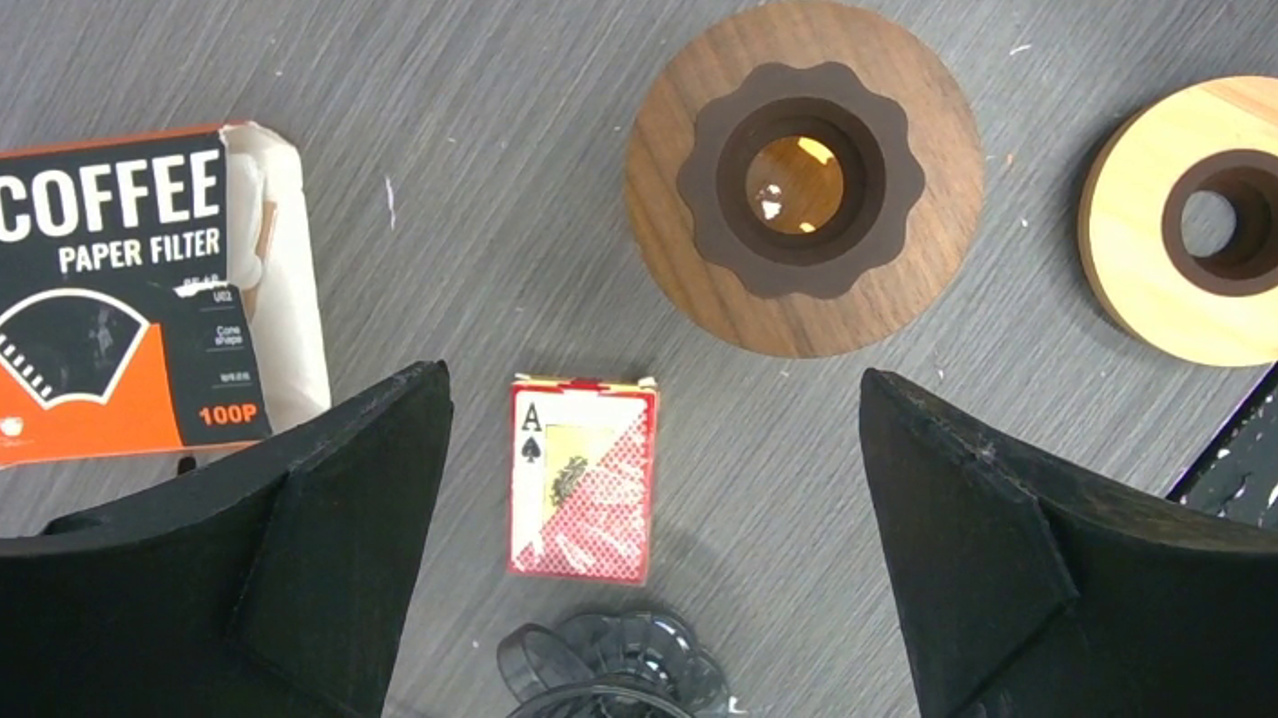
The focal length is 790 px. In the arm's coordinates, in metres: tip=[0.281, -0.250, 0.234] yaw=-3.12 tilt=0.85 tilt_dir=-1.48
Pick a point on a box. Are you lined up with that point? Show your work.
Box: pixel (129, 238)
Spot straight below the gripper: (699, 313)
Offset right in the image: about -0.237 m
Offset up in the image: about 0.034 m
Image right, in the arm's axes = (cos(yaw), sin(yaw)) = (cos(-3.12), sin(-3.12)) = (-1.000, -0.022)
Image up, in the arm's axes = (-sin(yaw), cos(yaw)) = (0.022, -1.000)
Move = offset right * image right + offset up * image up = -0.237 * (-1.000, -0.022) + 0.034 * (0.022, -1.000) = (0.238, -0.029) m
New position = tip + move = (0.281, -0.250) + (0.238, -0.029) = (0.519, -0.279) m
Distance to move = sqrt(0.238^2 + (-0.029)^2) = 0.240 m
Lined up (within 0.02 m)? 0.240 >= 0.02, so no
